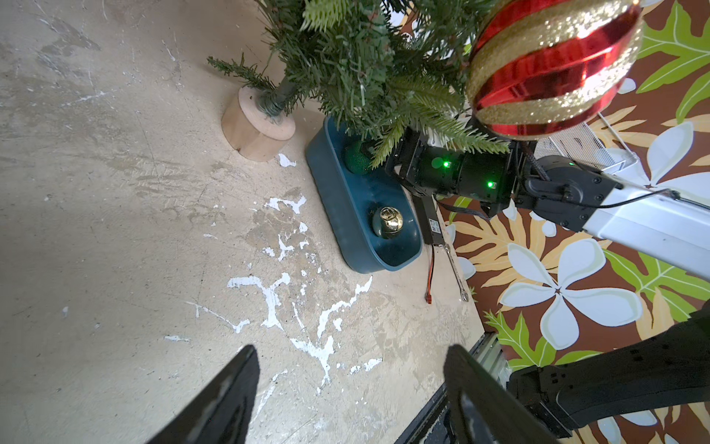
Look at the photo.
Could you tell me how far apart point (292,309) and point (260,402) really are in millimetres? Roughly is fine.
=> 85 millimeters.
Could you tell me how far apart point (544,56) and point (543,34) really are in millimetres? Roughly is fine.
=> 9 millimeters.
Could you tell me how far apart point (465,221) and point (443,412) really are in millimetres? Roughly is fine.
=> 515 millimeters.
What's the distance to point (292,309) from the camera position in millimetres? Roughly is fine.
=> 286 millimeters.
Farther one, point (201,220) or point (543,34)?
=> Point (201,220).
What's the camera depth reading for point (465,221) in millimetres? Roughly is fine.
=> 784 millimeters.
